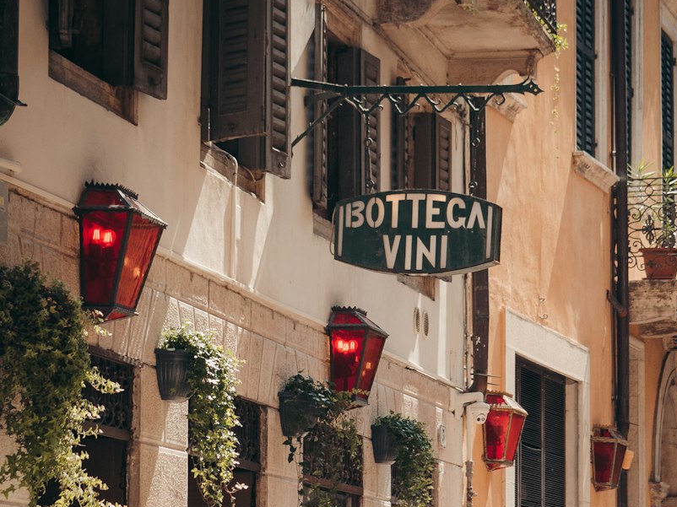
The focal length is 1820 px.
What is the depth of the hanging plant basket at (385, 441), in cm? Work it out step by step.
Edges: (383, 423), (388, 464)
Real size ~ 27.3 cm
Size in pixels = sqrt((388 - 383)**2 + (464 - 423)**2) = 41 px
Depth = focal length * real size / size in pixels = 1820 * 27.3 / 41 = 1211.9 cm
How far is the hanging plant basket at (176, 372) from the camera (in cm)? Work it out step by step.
Edges: (173, 349), (173, 401)
Real size ~ 24.9 cm
Size in pixels = 401 - 349 = 52 px
Depth = focal length * real size / size in pixels = 1820 * 24.9 / 52 = 871.5 cm
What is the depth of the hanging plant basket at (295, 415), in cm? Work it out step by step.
Edges: (294, 393), (294, 438)
Real size ~ 26.0 cm
Size in pixels = 438 - 393 = 45 px
Depth = focal length * real size / size in pixels = 1820 * 26.0 / 45 = 1051.6 cm
